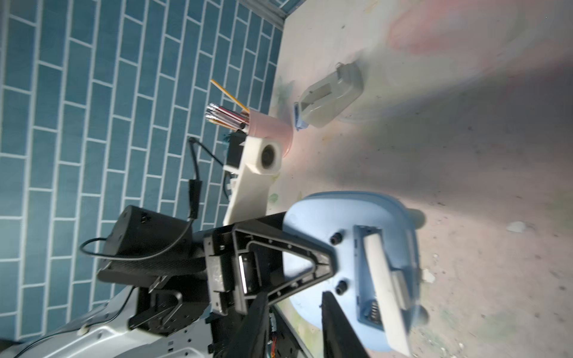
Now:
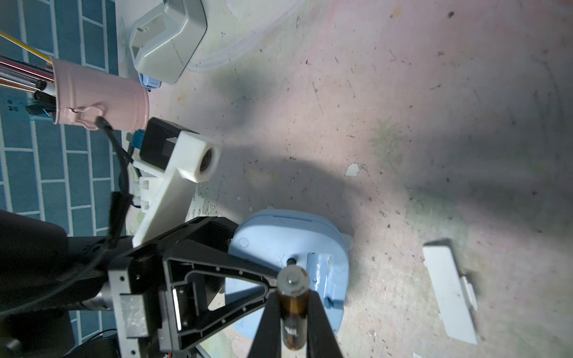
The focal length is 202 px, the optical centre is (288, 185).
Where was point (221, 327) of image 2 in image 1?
moved
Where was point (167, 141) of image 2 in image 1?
moved
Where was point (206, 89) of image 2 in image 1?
[352, 135]
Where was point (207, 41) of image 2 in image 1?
[360, 101]
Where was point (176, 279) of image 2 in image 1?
moved
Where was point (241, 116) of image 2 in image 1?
[386, 161]
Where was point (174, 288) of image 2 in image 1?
moved
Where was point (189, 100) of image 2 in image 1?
[332, 141]
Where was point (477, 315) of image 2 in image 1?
out of view
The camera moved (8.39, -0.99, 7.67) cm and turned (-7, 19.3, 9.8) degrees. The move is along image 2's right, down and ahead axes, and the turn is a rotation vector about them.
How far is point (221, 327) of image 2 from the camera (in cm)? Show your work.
Match in image 1: it moved, so can't triangulate
Depth by eye ≈ 12.8 cm
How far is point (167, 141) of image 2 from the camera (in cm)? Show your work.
Match in image 1: it moved, so can't triangulate
Depth by eye ≈ 14.3 cm
